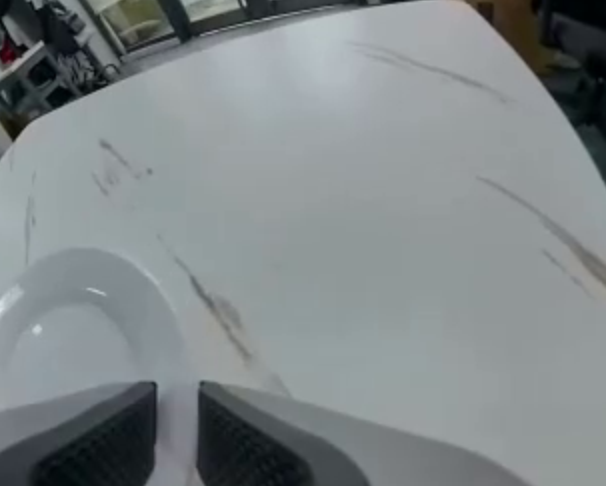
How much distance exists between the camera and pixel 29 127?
385 mm

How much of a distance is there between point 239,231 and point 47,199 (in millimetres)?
230

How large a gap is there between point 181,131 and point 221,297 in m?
0.16

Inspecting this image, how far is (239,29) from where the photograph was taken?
2.32 meters

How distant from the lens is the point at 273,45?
0.29 m

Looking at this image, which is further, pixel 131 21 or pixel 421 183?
pixel 131 21

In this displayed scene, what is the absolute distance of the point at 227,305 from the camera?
13.8 centimetres

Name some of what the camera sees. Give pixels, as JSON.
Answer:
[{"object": "plate", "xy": [57, 329]}]

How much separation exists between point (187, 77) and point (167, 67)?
2.75 inches

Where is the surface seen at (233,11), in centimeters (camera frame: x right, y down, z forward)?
(-44.7, -201.7, 221.6)

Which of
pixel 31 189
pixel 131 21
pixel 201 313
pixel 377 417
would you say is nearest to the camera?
pixel 377 417

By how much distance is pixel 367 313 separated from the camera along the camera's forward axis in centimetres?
13.0

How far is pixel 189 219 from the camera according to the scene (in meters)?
0.17

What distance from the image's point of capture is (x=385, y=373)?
0.381ft

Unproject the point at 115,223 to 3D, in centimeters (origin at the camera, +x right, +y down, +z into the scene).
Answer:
(-13.1, -1.5, 18.5)

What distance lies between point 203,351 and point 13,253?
0.748ft

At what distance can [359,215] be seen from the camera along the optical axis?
157 mm

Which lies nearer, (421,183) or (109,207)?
(421,183)
